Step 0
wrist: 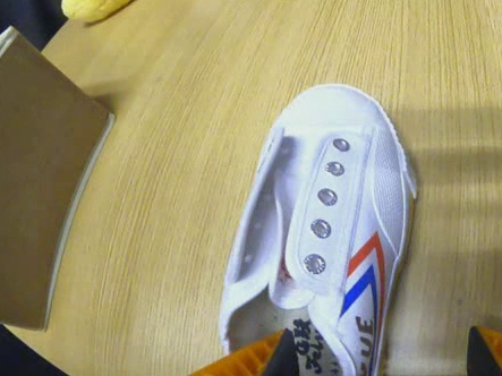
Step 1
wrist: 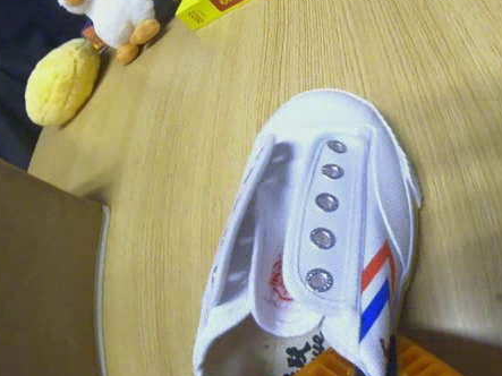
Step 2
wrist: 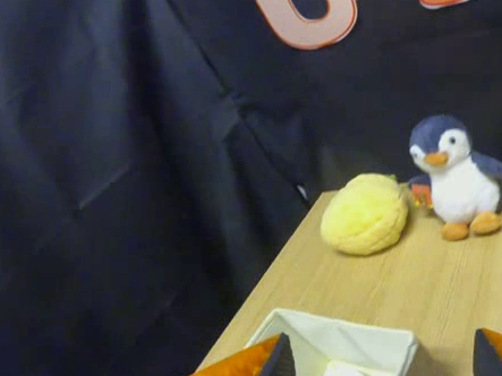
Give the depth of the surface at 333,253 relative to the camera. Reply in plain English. 69.5 centimeters.
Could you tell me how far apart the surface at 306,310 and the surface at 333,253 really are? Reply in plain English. It comes to 15.2 centimeters.
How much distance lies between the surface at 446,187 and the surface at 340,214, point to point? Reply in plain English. It's about 19.0 centimeters.
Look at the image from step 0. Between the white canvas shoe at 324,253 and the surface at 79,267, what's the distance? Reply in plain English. Straight line: 25.0 centimeters.
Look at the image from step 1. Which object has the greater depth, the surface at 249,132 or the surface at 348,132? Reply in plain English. The surface at 249,132 is more distant.
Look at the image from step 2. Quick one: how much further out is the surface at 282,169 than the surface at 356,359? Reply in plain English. It's 79.1 centimeters deeper.
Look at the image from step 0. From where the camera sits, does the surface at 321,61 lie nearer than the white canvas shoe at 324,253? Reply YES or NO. NO
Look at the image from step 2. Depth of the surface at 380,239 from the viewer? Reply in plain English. Roughly 60.0 centimeters from the viewpoint.
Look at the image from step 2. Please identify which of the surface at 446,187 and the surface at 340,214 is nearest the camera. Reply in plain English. The surface at 446,187 is nearer.
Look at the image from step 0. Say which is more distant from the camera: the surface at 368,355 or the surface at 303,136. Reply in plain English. The surface at 303,136 is farther.
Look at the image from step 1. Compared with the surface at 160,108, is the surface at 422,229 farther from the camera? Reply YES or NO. NO
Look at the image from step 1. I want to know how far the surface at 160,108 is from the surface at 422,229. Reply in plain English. That's roughly 31.4 centimeters.
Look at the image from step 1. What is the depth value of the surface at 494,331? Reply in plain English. About 13.3 centimeters.
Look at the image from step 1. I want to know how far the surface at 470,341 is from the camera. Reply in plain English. Estimated at 13.8 centimeters.
